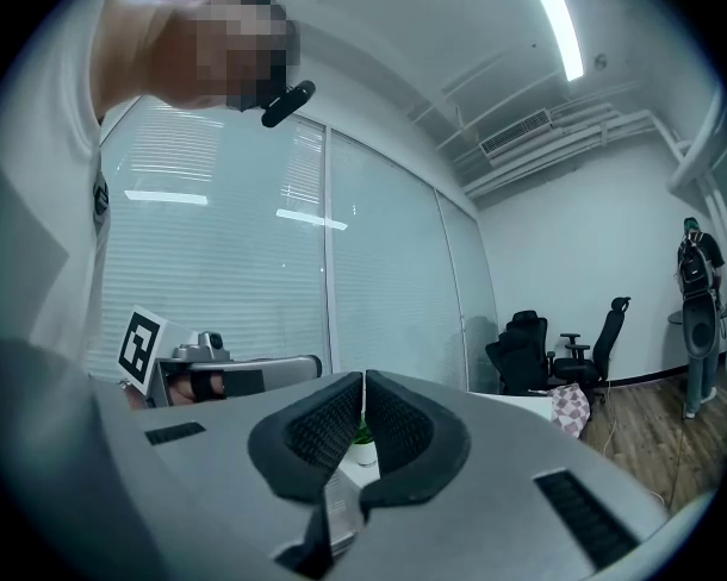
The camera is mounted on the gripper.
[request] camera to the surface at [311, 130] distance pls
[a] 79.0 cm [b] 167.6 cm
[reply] [a]
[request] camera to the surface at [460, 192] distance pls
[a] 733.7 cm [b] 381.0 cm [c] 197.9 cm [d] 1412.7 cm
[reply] [c]
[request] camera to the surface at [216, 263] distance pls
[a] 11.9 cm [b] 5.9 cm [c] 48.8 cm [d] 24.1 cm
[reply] [c]
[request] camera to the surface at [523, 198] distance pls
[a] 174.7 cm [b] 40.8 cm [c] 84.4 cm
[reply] [a]
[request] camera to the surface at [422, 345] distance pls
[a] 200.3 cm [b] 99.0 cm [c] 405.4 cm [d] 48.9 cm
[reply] [b]
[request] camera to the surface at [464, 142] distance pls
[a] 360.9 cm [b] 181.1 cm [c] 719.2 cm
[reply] [b]
